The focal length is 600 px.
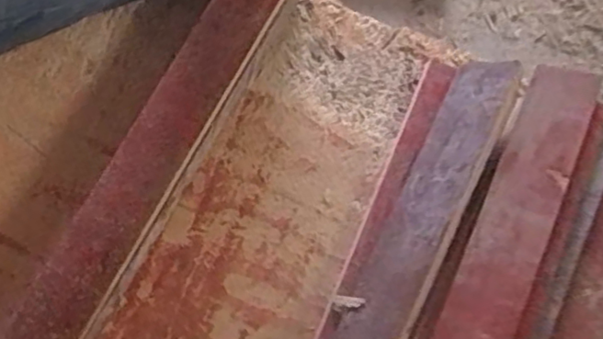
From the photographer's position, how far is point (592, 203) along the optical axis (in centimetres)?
52.3

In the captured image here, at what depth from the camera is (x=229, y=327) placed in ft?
1.532

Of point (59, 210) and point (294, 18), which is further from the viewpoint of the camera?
point (294, 18)

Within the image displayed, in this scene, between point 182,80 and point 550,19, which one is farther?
point 550,19

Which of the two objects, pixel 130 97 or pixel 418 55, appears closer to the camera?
pixel 130 97

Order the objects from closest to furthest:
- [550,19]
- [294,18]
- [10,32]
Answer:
[10,32], [294,18], [550,19]

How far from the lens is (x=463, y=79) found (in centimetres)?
55.6

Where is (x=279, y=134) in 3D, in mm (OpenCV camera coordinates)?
(-21, -29, 532)

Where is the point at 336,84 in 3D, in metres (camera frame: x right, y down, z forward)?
(0.027, -0.073, 0.562)

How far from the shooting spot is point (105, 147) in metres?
0.486

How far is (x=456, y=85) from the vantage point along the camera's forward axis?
0.556m

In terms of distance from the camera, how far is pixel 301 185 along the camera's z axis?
52.3 cm

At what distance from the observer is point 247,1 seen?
1.613 feet

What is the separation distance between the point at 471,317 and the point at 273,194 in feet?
0.576

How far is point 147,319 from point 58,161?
0.152m

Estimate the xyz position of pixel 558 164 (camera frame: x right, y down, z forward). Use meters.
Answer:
(0.187, -0.001, 0.510)

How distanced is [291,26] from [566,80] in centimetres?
22.5

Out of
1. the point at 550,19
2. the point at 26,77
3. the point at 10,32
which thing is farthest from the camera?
the point at 550,19

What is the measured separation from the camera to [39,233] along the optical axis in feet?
1.488

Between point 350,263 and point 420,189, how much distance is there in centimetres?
7.9

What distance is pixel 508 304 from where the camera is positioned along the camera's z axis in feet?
1.531

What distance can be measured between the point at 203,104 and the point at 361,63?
17.7 centimetres

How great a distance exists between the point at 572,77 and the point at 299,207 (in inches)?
9.30
